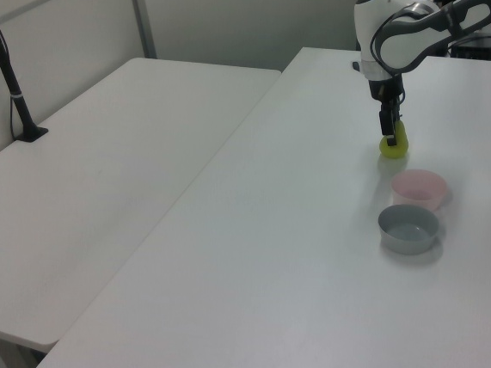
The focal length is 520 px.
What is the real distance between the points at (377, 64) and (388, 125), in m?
0.139
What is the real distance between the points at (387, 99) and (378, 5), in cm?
21.4
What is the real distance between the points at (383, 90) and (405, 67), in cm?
15.9
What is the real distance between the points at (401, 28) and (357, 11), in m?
0.144
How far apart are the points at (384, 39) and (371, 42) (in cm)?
10.7
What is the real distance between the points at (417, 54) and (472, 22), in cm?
11.1
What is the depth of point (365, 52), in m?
1.139
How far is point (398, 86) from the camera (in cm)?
117.8
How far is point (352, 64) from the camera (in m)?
1.230
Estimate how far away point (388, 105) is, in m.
1.197
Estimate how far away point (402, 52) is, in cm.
99.5
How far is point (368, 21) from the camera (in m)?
1.086
